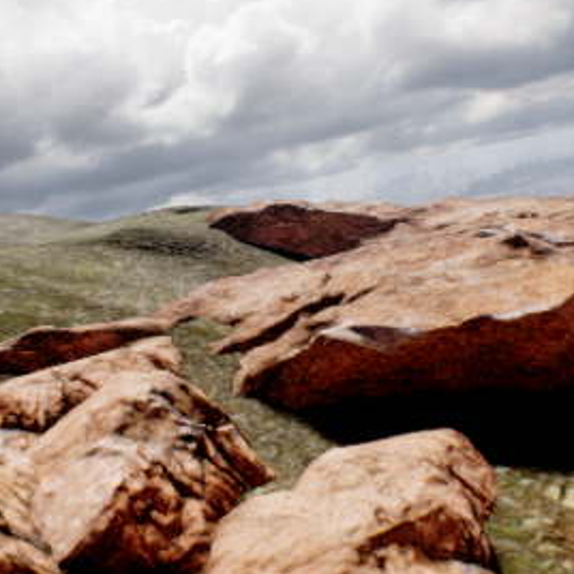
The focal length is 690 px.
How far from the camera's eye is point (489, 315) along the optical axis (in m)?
51.0

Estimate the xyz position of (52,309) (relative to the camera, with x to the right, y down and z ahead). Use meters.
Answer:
(-22.88, 2.24, 63.66)

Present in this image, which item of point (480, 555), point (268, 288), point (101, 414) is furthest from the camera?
point (268, 288)

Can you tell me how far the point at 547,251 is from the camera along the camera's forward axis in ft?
232

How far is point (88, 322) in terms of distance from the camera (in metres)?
62.0

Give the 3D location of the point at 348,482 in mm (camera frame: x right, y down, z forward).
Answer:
(2767, 10005, 37027)

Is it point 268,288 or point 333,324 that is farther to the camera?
point 268,288

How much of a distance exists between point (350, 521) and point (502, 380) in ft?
81.0

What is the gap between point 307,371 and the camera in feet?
164

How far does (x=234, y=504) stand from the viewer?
36.1 meters

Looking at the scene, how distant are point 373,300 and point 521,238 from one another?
22.6m

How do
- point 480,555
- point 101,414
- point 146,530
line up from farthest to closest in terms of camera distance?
point 101,414
point 480,555
point 146,530

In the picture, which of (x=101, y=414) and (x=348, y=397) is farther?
(x=348, y=397)

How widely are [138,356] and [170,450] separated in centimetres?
1762

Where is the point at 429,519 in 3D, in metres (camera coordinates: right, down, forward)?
(6.07, 10.45, 33.41)

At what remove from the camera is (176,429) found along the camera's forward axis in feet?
120

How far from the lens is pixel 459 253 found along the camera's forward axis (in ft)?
253

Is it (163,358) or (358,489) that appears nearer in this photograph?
(358,489)

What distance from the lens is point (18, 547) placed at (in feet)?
93.7

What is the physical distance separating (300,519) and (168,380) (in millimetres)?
11518

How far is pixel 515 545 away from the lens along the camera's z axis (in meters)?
37.5

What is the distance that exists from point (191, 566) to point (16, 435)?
1515 cm

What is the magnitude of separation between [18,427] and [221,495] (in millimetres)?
14272
